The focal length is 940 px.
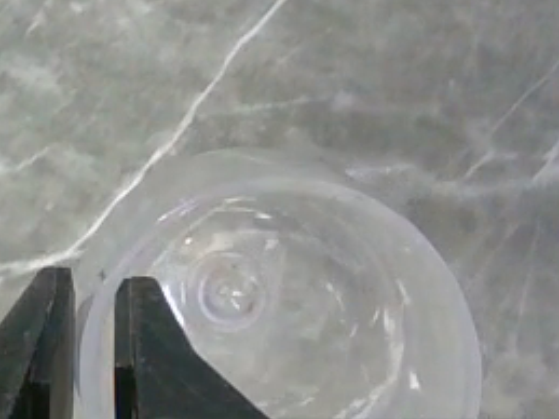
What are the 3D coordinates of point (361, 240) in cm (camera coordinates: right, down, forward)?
(2.9, 1.1, 35.3)

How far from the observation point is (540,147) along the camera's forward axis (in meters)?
0.374

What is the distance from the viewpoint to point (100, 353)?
103 mm

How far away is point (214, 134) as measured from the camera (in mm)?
337

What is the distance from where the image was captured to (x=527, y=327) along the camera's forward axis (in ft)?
1.225

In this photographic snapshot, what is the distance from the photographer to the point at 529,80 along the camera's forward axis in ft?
1.220

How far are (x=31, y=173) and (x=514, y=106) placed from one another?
184 millimetres

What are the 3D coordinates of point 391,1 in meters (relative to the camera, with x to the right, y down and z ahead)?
(0.041, -0.078, 0.356)

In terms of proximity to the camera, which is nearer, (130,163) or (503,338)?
(130,163)

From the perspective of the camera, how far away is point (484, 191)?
367mm

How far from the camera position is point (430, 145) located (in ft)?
1.184

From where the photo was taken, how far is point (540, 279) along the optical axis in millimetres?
375

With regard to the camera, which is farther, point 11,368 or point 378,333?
point 378,333

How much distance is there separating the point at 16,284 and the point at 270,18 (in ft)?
0.434

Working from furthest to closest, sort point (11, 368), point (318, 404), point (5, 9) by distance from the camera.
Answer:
point (318, 404) > point (5, 9) > point (11, 368)

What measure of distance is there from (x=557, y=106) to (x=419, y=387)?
119mm

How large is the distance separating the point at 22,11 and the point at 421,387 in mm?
200

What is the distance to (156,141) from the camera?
1.087 ft

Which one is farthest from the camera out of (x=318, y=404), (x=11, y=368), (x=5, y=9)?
(x=318, y=404)

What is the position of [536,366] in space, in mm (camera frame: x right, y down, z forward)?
(95, 59, 375)

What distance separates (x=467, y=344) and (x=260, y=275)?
0.277 feet

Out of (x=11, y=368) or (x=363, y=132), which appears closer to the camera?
(x=11, y=368)

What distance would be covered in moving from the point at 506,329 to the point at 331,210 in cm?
8.2
